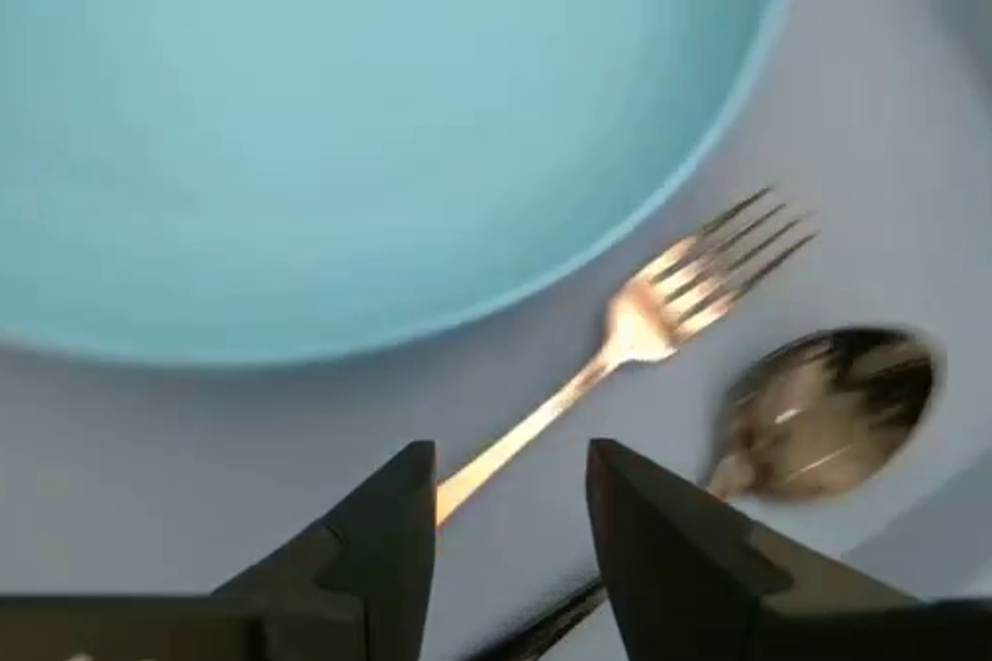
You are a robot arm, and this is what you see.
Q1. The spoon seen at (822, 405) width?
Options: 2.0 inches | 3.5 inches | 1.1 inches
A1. 2.0 inches

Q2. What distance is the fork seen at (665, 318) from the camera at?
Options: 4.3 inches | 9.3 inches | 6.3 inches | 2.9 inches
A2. 6.3 inches

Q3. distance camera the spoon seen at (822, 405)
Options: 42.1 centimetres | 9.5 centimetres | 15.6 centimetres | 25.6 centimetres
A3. 15.6 centimetres

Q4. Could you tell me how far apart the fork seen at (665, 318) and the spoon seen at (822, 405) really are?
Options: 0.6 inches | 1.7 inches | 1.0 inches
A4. 1.7 inches

